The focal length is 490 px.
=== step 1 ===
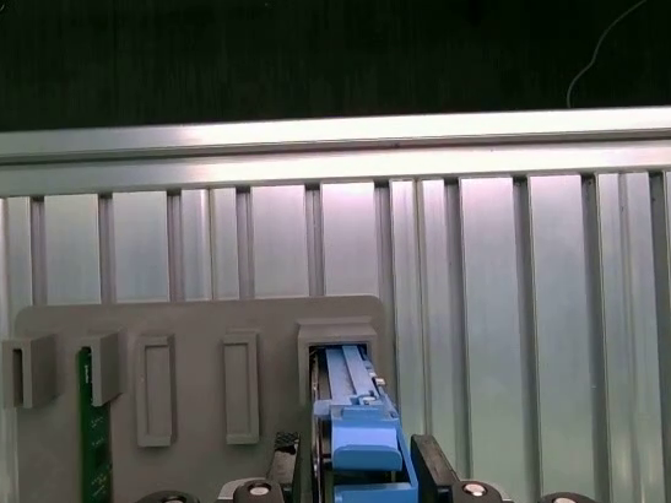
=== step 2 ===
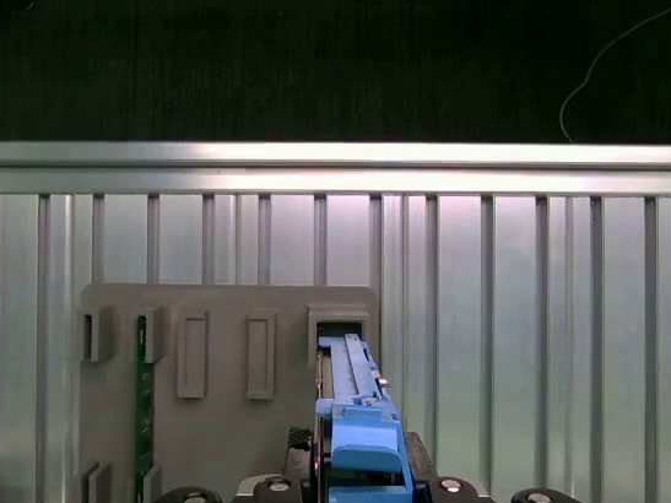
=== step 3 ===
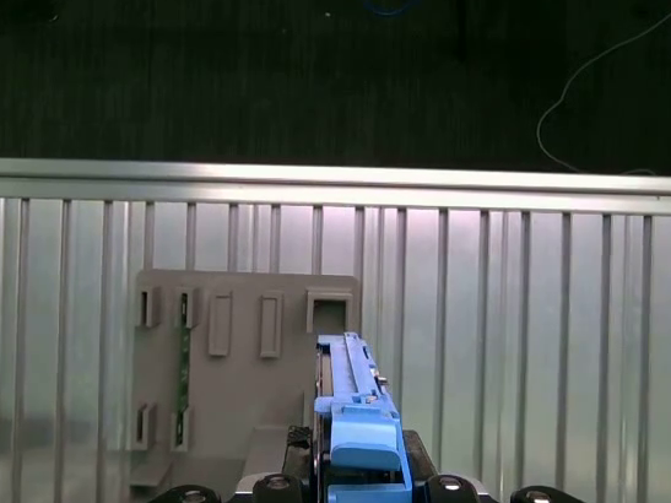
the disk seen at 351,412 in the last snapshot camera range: 133 millimetres
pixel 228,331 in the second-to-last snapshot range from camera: 333 millimetres
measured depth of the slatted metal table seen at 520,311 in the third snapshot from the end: 282 millimetres
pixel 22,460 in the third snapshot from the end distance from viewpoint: 266 millimetres
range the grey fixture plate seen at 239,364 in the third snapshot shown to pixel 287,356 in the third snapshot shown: 45 millimetres
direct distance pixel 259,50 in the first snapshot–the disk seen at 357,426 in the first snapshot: 1077 millimetres
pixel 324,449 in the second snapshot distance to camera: 131 millimetres
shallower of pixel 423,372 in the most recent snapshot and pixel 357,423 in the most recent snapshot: pixel 357,423 in the most recent snapshot
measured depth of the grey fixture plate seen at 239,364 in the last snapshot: 446 millimetres
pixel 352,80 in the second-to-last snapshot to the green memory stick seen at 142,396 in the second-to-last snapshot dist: 985 millimetres
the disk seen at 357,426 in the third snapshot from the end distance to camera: 132 millimetres
